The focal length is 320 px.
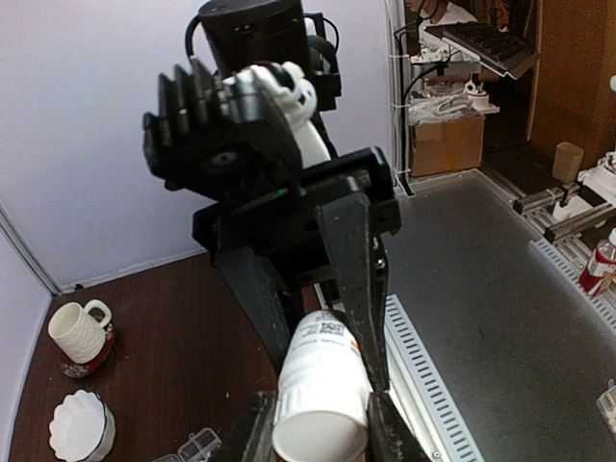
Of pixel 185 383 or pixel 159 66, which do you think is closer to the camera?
pixel 185 383

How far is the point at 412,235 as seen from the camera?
2.170ft

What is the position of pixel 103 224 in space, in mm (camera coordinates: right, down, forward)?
(-526, -39, 681)

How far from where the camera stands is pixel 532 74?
211.8 cm

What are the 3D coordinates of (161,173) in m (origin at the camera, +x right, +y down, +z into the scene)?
(-0.041, -0.018, 0.078)

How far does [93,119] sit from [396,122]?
2.187 feet

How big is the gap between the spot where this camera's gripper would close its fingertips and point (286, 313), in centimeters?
7.5

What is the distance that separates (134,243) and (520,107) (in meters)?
3.188

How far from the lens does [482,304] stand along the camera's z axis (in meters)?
0.500

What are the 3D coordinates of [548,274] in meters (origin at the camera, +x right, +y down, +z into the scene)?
(0.446, 0.066, 0.515)

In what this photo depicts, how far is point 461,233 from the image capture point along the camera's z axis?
64.0cm

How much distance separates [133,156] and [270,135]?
67.1 centimetres

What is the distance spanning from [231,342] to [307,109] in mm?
490

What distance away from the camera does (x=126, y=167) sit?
0.619 meters

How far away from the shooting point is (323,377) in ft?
0.298

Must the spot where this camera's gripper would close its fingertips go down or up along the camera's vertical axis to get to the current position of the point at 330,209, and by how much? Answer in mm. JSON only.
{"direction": "up", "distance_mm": 66}

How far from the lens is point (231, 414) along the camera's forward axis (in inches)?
16.71

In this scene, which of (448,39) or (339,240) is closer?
(339,240)

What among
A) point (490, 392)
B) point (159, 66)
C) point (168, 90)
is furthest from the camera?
point (159, 66)

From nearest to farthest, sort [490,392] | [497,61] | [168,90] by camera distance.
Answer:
[168,90]
[490,392]
[497,61]

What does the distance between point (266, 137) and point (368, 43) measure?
0.641m

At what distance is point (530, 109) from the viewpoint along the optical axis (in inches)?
90.81

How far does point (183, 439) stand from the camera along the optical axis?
0.395m

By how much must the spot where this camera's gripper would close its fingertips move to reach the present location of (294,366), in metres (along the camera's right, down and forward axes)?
(-0.009, -0.012, 0.008)

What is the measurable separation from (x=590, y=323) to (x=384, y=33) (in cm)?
68.6

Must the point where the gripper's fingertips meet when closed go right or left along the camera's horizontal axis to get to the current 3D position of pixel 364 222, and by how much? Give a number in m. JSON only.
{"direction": "right", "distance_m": 0.018}

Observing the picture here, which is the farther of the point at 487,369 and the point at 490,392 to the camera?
the point at 487,369
